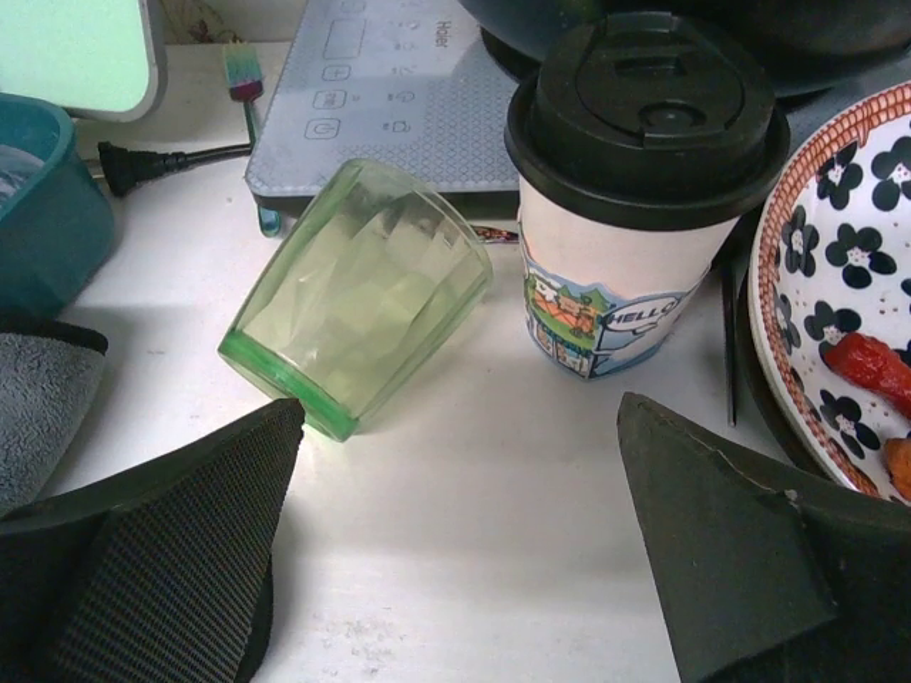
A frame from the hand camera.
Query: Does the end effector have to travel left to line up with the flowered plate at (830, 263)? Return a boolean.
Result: false
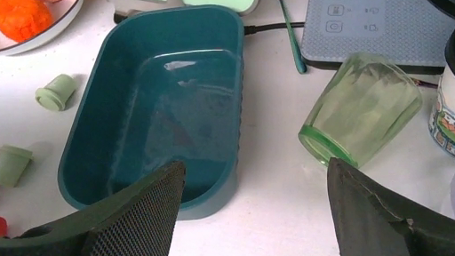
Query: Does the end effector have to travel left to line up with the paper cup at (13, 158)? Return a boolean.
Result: true
